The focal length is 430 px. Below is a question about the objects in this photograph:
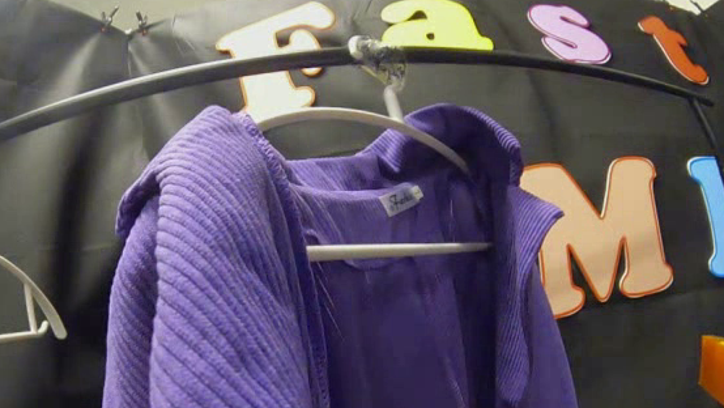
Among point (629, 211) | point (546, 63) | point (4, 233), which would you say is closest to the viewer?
point (546, 63)

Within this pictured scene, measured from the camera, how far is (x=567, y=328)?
58.7 cm

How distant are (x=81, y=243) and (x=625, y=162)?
940 mm

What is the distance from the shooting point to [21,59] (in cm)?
57.0

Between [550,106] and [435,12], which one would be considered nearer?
[550,106]

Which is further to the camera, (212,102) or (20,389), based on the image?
(212,102)

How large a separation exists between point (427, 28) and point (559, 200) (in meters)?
0.494

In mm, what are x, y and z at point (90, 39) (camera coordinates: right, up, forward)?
(-618, 525, 819)

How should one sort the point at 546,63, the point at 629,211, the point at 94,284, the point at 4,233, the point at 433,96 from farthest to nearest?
the point at 433,96 > the point at 629,211 > the point at 94,284 > the point at 4,233 > the point at 546,63

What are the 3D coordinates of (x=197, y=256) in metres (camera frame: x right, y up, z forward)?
(-0.040, -0.014, 0.096)

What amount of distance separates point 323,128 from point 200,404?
734 mm

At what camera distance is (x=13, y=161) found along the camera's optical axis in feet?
1.630

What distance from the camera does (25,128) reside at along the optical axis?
22.7 cm

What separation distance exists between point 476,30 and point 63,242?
907 mm

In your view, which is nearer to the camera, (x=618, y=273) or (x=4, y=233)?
(x=4, y=233)

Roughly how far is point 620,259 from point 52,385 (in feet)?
2.917

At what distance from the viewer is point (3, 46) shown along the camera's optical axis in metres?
0.518

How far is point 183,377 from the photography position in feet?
0.249

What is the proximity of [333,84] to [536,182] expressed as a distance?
43.1 cm

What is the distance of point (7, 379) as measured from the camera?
1.064ft

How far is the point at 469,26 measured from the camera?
0.826 meters

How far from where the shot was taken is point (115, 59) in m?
0.901

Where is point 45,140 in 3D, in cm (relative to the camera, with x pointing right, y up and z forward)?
(-53.5, 17.1, 58.3)
